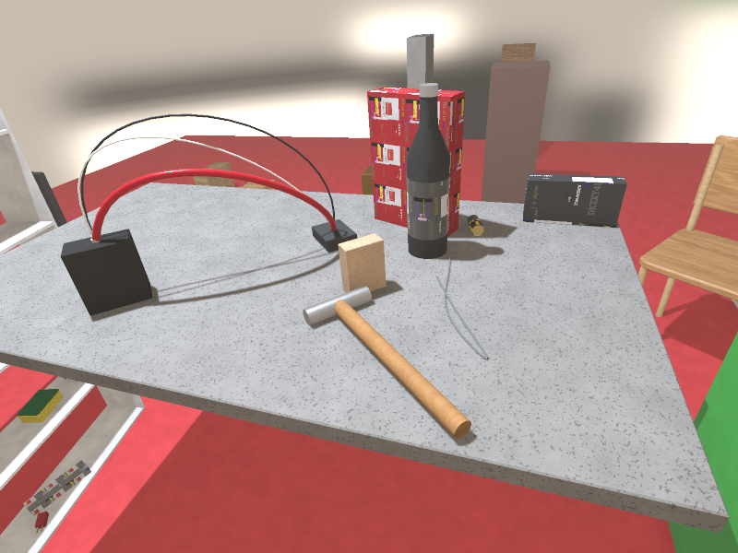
Given the battery at (475, 225) and pixel (77, 287), the farther one from the lens is the battery at (475, 225).
Looking through the camera, pixel (529, 163) is about 264.1 cm away.
The distance from the camera to the hammer at (389, 357) is 56.2 cm.
Compared with pixel (434, 158), pixel (357, 486) is farther from the lens by 71.6 cm.
Given pixel (345, 213) and pixel (148, 293), the farther one from the lens is pixel (345, 213).
The range from the camera to the box at (363, 263) is 70.2 cm.
The distance from the camera to pixel (102, 282) is 71.3 cm.
Going straight from the box at (363, 263) to pixel (148, 293) covers 38.2 cm.
